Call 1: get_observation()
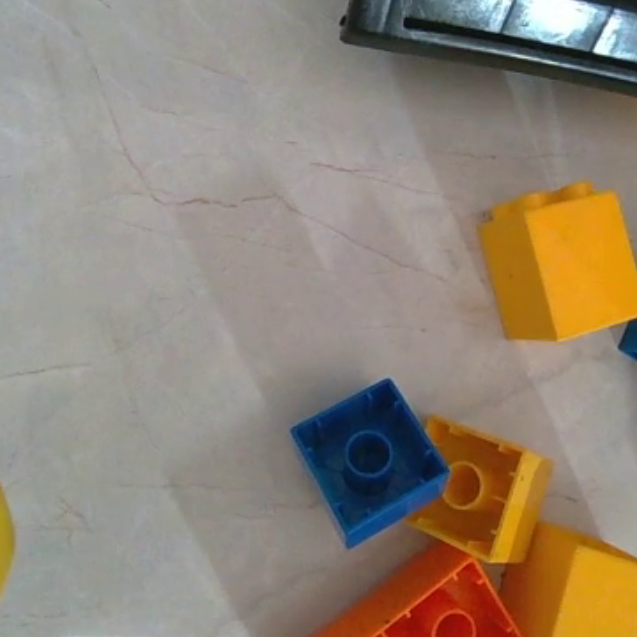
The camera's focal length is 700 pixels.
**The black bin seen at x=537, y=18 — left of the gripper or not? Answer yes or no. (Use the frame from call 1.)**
No

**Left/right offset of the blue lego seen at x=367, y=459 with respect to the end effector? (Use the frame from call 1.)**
0.4 centimeters to the right

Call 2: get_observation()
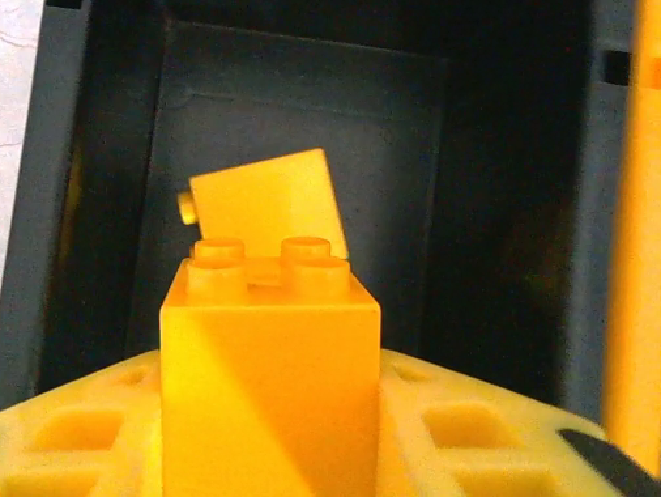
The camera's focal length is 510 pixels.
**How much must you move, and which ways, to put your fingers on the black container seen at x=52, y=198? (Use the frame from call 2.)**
4.1 centimeters to the left / 2.7 centimeters up / 1.9 centimeters forward

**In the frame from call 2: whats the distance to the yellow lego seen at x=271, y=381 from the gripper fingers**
1.9 centimeters

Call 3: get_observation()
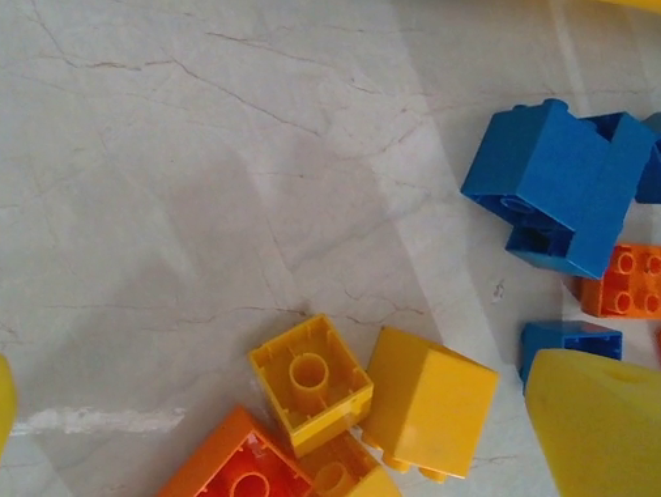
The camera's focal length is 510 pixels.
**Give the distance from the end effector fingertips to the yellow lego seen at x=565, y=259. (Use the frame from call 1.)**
12.6 centimeters

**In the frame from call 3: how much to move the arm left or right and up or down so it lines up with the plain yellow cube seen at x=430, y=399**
5.5 centimeters to the right / 6.9 centimeters down

